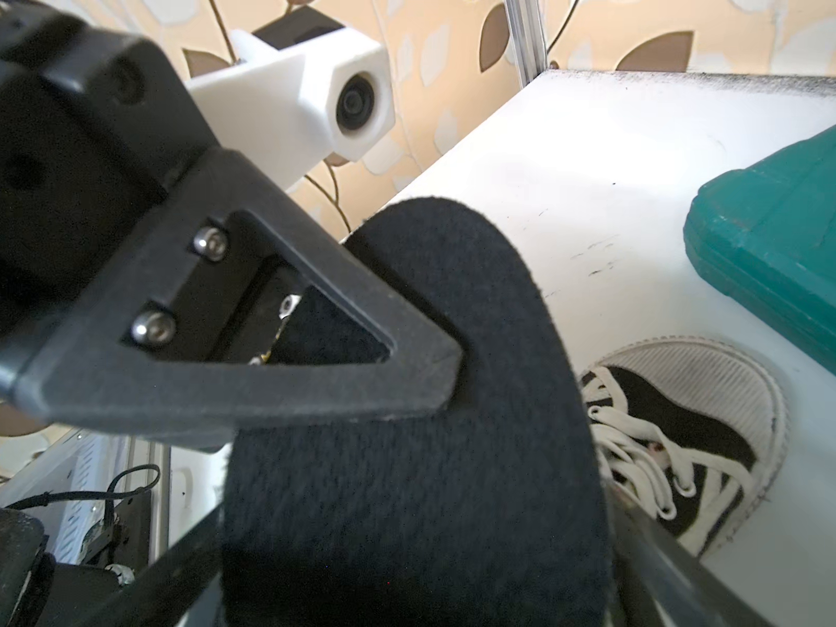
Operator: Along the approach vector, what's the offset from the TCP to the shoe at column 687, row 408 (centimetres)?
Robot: Around 7.9 centimetres to go.
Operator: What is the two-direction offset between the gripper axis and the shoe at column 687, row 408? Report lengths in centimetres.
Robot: You'd move 14.0 centimetres right and 3.6 centimetres down.
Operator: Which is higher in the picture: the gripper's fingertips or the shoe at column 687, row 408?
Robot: In the picture, the shoe at column 687, row 408 appears higher than the gripper's fingertips.
